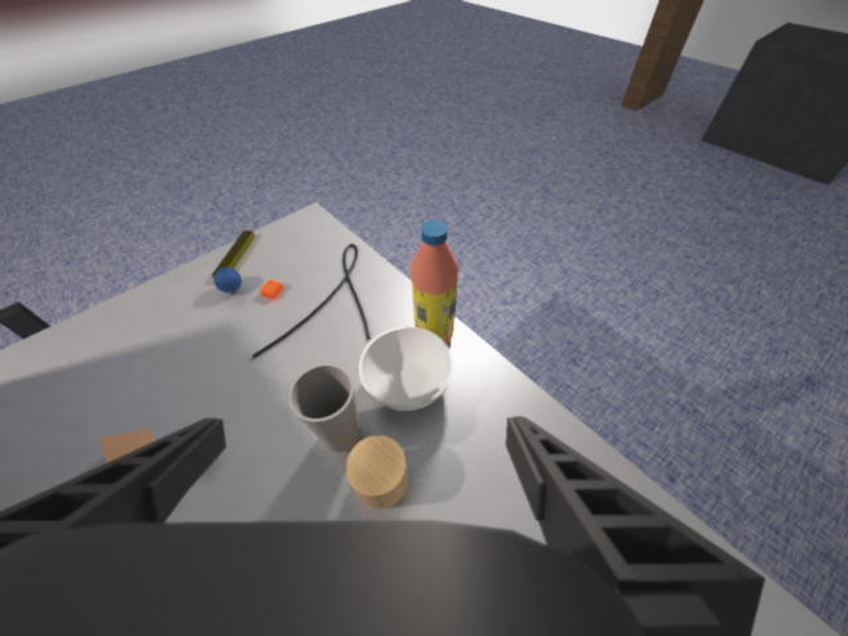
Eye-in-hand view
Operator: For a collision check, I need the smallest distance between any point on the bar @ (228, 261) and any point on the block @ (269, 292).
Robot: approx. 8.1 centimetres
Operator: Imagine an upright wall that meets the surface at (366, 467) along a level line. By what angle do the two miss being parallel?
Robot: approx. 90 degrees
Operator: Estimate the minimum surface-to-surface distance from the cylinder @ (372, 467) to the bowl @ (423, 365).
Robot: approx. 4.0 centimetres
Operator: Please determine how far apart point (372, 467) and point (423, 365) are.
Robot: approx. 17.2 centimetres
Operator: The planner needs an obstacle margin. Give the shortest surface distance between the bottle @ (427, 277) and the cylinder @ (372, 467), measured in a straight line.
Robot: approx. 16.5 centimetres
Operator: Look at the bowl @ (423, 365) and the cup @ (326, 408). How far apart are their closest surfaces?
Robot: approx. 2.2 centimetres
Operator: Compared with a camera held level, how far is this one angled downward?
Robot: approx. 51 degrees
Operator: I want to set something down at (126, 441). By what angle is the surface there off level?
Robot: approx. 40 degrees
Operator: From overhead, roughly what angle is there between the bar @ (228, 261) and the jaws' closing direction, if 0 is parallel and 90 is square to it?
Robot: approx. 80 degrees
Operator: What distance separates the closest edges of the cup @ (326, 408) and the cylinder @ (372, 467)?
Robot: approx. 1.8 centimetres
